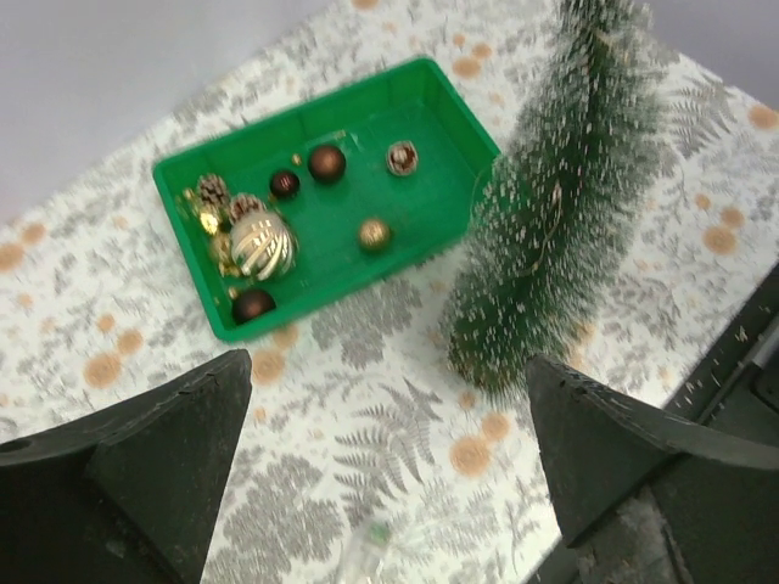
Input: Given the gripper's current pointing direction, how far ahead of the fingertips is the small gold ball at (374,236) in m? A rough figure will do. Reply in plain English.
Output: Around 0.32 m forward.
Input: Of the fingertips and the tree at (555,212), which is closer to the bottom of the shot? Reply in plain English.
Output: The fingertips are closer to the bottom edge than the tree at (555,212).
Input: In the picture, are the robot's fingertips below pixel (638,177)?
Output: Yes.
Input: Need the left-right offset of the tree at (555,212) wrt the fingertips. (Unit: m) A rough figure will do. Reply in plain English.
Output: Maybe 0.10 m right.
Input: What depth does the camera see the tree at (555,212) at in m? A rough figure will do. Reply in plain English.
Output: Close to 0.28 m.
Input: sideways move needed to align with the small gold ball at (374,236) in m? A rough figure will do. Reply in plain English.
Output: Roughly 0.02 m left.
